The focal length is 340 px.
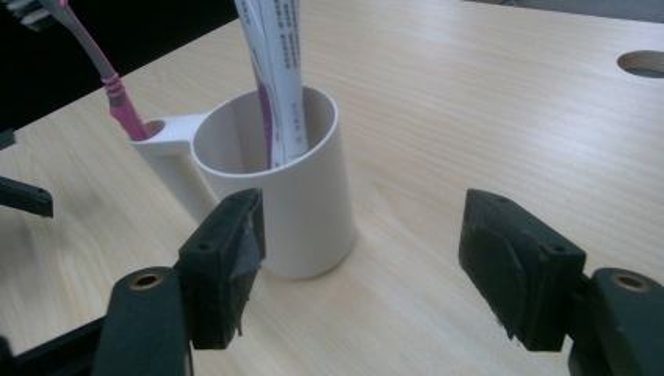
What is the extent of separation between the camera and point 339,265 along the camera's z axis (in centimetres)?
22.0

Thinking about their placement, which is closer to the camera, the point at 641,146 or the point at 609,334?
the point at 609,334

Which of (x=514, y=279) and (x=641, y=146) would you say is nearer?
(x=514, y=279)

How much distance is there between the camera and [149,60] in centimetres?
56.9

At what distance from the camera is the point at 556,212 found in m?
0.218

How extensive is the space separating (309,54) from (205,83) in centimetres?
13.6

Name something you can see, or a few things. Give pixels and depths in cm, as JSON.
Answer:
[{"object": "pink toothbrush", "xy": [105, 82], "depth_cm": 16.1}, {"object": "white cup", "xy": [293, 199], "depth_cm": 16.2}]

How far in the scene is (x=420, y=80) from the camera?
348mm

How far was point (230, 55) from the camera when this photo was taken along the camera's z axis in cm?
47.2

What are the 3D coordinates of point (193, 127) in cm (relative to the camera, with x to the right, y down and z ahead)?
(-7.3, -3.2, 18.0)

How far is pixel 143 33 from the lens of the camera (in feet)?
1.787

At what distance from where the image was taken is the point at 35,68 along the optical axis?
47.5cm

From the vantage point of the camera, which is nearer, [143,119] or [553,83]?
[553,83]

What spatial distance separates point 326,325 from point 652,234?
0.645 ft

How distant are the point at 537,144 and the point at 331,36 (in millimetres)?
303

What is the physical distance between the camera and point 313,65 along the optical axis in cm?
41.2

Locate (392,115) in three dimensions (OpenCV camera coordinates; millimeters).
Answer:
(57, -67, 317)

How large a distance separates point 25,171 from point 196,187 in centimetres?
29.5
